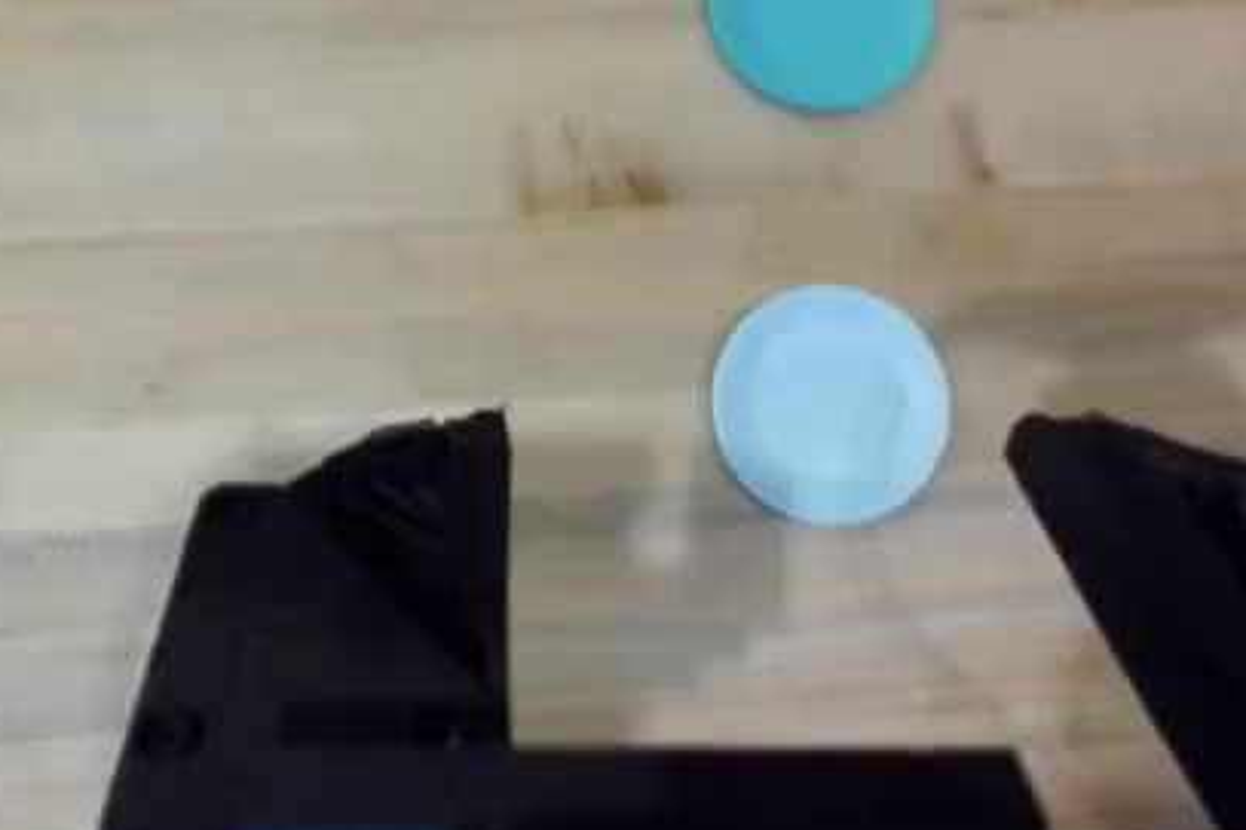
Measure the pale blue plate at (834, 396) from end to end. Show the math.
Physical size ≈ 11.4 cm
Edges: (829, 286), (829, 525)
Apparent size = 525 − 286 = 239 px
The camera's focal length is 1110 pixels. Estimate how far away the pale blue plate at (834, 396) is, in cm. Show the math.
Distance = focal length × physical size / apparent size = 1110 × 11.4 / 239 = 52.9 cm
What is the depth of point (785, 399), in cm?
53.1
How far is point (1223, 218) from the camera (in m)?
0.561
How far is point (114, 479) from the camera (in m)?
0.510
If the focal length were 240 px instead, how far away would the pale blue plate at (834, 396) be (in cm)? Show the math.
Distance = focal length × physical size / apparent size = 240 × 11.4 / 239 = 11.4 cm
